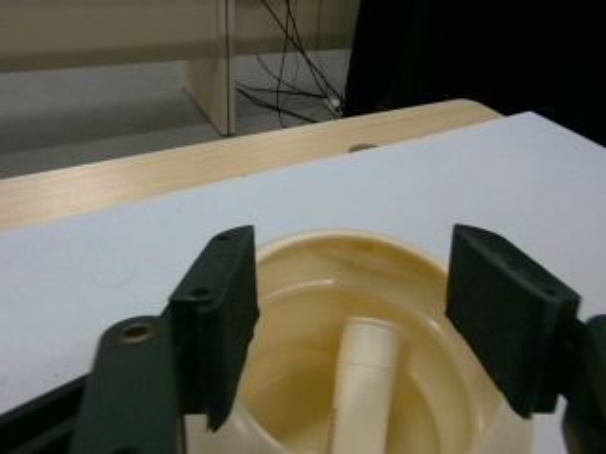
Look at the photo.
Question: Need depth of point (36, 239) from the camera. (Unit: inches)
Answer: Approx. 10.6in.

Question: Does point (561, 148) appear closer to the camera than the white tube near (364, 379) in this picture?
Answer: No.

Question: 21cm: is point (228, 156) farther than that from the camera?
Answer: Yes.

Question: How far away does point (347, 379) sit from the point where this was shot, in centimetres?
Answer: Approx. 15.4cm.

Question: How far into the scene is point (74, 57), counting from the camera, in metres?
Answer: Approx. 1.391m.

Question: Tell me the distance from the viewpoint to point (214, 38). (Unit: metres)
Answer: Approx. 1.496m.

